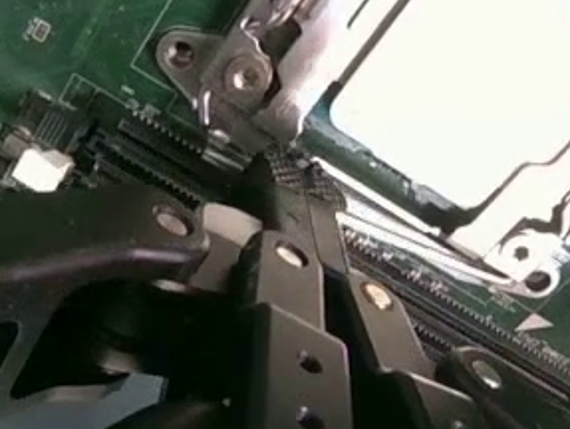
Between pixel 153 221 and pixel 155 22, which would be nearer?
pixel 153 221

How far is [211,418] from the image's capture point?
85mm

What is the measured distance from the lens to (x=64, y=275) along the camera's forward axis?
3.61 inches

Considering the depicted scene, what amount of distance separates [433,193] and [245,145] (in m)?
0.040

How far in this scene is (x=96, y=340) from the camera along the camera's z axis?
106 mm

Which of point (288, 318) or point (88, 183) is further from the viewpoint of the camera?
point (88, 183)

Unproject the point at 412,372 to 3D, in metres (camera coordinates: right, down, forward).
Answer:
(0.017, 0.022, 0.108)

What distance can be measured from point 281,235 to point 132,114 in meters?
0.053

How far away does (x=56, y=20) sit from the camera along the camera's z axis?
0.491 feet

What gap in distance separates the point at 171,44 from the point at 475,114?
0.195 ft

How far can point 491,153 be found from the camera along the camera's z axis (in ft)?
0.516

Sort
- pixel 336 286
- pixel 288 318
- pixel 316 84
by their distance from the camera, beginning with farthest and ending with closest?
pixel 316 84 > pixel 336 286 > pixel 288 318

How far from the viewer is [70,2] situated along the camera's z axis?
148mm

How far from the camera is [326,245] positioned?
0.130 m

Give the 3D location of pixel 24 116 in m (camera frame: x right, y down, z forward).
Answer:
(-0.053, -0.020, 0.159)

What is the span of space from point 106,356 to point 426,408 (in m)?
0.043

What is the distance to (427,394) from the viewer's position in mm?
99

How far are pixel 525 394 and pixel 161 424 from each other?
0.197ft

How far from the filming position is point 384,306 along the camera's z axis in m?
0.124

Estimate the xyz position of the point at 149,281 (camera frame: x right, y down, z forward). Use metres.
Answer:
(-0.018, 0.009, 0.105)

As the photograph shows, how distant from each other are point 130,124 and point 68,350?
6.3 centimetres

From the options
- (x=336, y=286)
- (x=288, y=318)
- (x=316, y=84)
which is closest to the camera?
(x=288, y=318)

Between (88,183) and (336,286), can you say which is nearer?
(336,286)
